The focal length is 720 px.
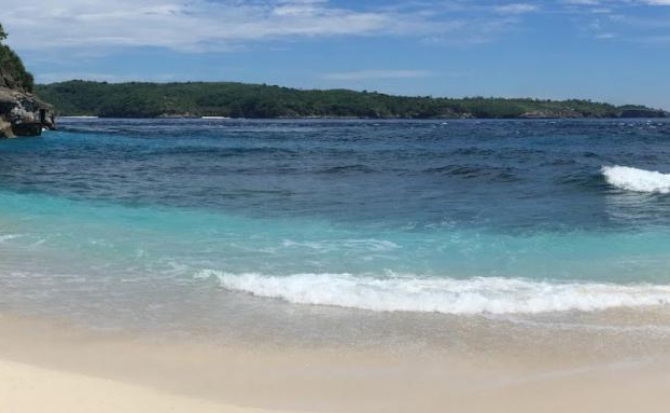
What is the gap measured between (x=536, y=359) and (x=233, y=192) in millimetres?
14452

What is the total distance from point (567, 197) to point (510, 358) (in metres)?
13.2

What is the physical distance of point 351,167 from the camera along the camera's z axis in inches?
1130

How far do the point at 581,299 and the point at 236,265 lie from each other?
4.39 m

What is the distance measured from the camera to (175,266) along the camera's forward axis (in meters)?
9.86

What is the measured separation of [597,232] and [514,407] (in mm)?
9028

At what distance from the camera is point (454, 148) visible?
43.2 meters

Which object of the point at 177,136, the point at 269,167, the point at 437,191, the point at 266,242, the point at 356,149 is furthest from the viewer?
the point at 177,136

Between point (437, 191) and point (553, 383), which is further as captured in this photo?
point (437, 191)

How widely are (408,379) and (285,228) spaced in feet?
26.7

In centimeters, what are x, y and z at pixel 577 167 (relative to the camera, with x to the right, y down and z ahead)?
(917, -156, 2836)

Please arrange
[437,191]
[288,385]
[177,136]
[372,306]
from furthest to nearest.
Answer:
[177,136] > [437,191] > [372,306] > [288,385]

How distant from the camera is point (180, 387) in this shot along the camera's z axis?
5.32 m

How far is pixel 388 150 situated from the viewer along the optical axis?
41.4m

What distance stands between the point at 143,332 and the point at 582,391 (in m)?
3.76

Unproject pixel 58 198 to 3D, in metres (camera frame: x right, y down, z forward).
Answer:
(-6.91, -0.19, 17.48)

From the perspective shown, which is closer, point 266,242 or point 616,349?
point 616,349

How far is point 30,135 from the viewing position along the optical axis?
60.7 meters

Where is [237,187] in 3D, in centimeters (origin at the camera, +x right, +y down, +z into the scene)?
(-297, -61, 2149)

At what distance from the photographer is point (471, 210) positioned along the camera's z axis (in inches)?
638

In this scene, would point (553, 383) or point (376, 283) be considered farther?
point (376, 283)

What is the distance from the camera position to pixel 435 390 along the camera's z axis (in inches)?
218

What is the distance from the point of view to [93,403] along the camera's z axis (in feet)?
15.6
